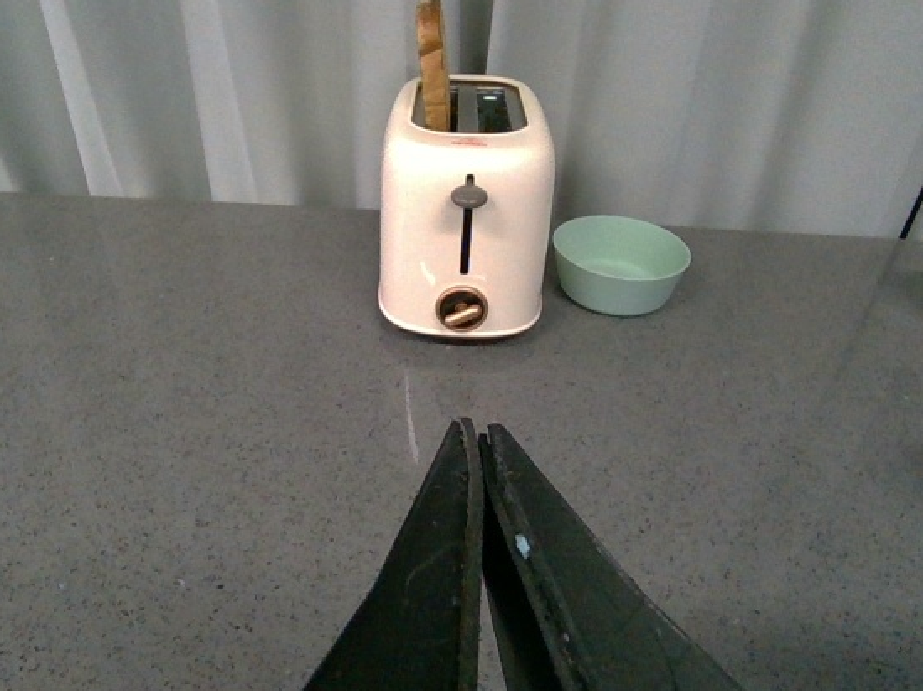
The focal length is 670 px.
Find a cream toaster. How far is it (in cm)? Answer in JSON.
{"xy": [467, 195], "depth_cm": 44.2}
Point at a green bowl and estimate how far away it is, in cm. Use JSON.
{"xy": [638, 257], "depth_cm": 64.5}
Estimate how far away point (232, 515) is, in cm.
39.2
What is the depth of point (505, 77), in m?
0.656
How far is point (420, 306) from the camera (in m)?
0.513
